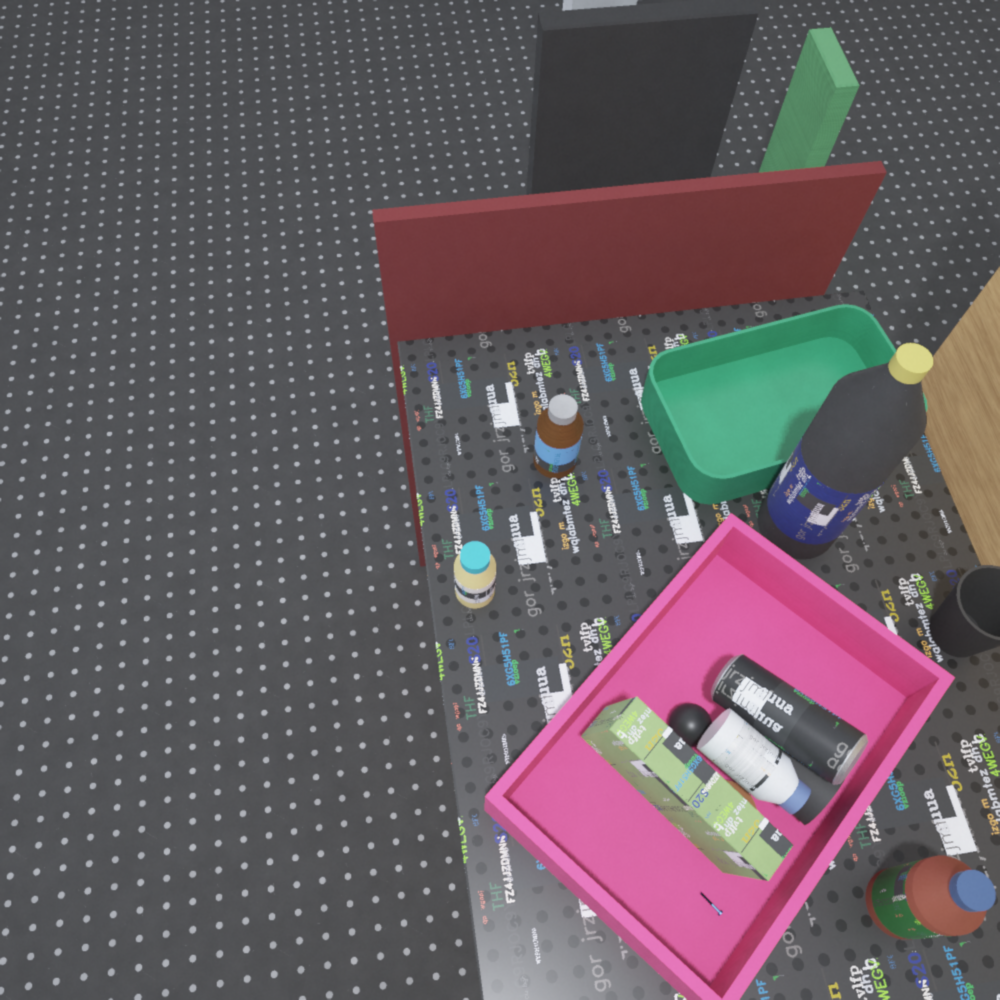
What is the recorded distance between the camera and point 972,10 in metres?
2.873

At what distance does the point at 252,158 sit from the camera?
8.205 ft

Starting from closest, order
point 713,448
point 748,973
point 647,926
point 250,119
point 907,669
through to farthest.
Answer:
point 748,973
point 647,926
point 907,669
point 713,448
point 250,119

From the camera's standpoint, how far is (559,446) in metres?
0.982

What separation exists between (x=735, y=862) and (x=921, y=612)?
373 millimetres

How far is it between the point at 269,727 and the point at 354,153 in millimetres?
1580

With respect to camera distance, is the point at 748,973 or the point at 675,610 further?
the point at 675,610

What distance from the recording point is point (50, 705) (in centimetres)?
180.0

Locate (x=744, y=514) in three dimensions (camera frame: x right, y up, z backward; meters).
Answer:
(0.276, -0.016, -1.030)

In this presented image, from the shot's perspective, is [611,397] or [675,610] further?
[611,397]

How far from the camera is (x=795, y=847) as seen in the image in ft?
2.838

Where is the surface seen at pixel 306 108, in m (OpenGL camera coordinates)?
(-0.550, 1.112, -2.597)

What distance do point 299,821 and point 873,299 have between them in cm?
183.6

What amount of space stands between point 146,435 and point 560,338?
1299mm

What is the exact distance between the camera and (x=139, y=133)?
2.535 meters

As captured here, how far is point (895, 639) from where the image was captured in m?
0.887

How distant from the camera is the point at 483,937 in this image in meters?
0.826
